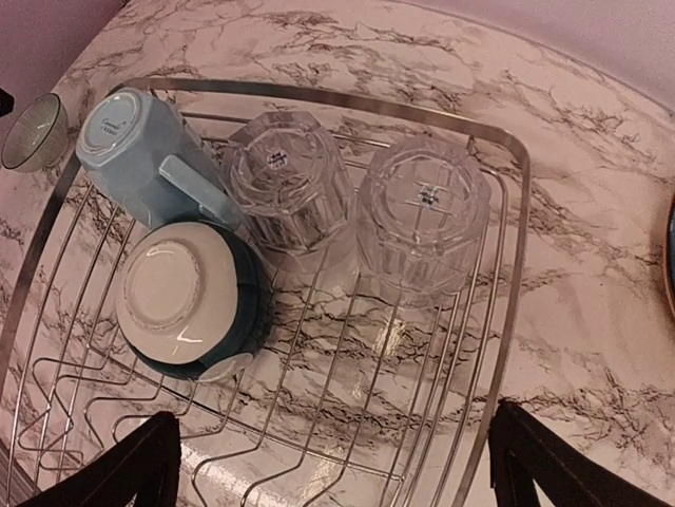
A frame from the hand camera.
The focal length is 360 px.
**Would at least one of these be false in the camera view: 'the light blue mug is right of the gripper', 'the gripper is left of the light blue mug'?**
Yes.

**Nudging the light blue mug sideways with fingers on its right side in the camera's view: toward the gripper or away from the gripper?**
Away from the gripper.

